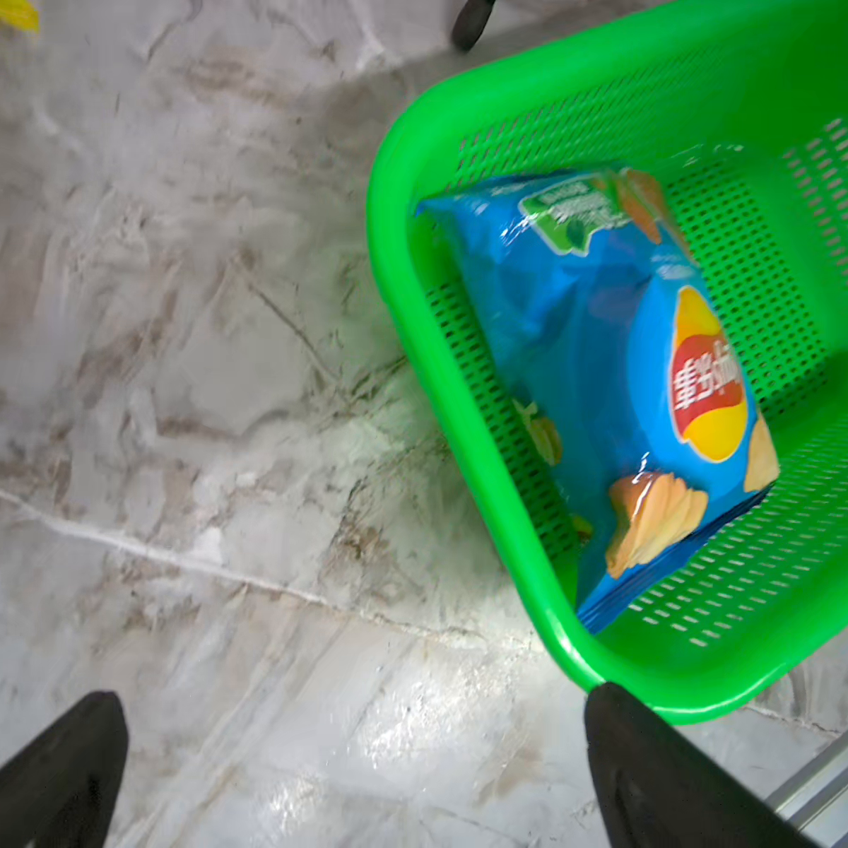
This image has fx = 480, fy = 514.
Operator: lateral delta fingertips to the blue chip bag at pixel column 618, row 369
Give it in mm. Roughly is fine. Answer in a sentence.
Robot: The horizontal offset in the image from the tool tip to the blue chip bag at pixel column 618, row 369 is 113 mm right.
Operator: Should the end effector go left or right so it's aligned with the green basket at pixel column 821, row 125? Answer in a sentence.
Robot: With respect to the fingers, the green basket at pixel column 821, row 125 is located on the right.
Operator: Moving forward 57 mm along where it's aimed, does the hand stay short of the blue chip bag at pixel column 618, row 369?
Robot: Yes.
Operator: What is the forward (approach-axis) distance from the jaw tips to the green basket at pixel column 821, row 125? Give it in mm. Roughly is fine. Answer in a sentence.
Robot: To be level with the green basket at pixel column 821, row 125, the gripper must still advance 299 mm.
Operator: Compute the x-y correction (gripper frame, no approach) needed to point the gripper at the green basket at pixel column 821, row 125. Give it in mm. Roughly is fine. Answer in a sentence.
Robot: In the end effector's frame, pointing the fingers straight at the green basket at pixel column 821, row 125 calls for a shift of 305 mm right and 118 mm up.
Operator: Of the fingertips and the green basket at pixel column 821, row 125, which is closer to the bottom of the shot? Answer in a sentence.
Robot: The fingertips are closer to the bottom edge than the green basket at pixel column 821, row 125.
